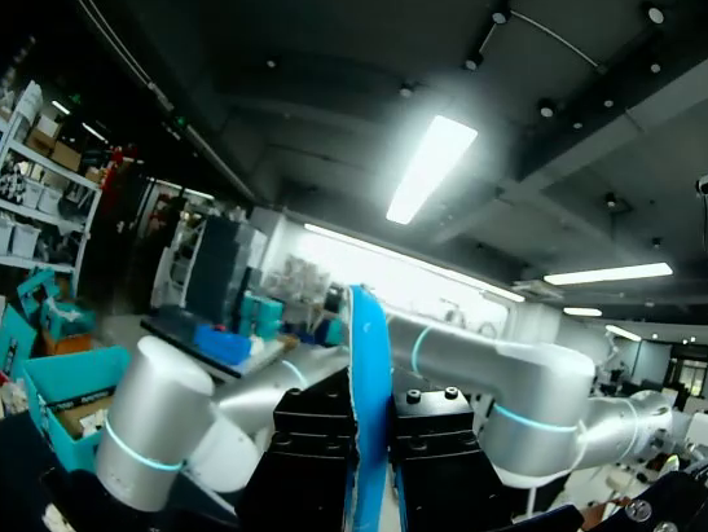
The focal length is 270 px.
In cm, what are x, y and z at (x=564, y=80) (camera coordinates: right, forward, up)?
(146.5, 116.1, 134.3)

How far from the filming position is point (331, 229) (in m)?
4.921

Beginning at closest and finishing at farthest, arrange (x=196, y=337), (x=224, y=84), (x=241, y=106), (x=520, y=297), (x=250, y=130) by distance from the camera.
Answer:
(x=196, y=337), (x=224, y=84), (x=241, y=106), (x=250, y=130), (x=520, y=297)

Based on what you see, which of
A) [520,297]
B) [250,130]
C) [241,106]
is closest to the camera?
[241,106]

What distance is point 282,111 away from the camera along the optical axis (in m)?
2.881

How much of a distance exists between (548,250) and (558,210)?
144.4 cm

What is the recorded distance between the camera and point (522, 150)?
6.874 feet

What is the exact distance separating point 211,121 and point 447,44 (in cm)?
284.1

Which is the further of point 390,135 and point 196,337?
point 390,135

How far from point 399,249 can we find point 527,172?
2871 mm

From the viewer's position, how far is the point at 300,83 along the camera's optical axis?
7.765ft

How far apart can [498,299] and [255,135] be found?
5.285 metres

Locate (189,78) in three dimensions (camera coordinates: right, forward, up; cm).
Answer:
(-186.9, 208.6, 206.7)

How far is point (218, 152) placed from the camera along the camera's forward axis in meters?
3.498

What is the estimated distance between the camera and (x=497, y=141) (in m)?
2.175

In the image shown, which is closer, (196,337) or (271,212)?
(196,337)

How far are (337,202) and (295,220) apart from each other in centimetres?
86.2

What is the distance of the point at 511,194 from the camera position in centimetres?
242.5

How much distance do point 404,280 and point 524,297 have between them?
101.15 inches

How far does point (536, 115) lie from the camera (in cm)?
164.3

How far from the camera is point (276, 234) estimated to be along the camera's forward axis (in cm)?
500.6

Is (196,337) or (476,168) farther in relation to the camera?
(476,168)

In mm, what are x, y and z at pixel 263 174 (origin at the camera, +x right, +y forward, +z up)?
(-1558, 4312, 1558)
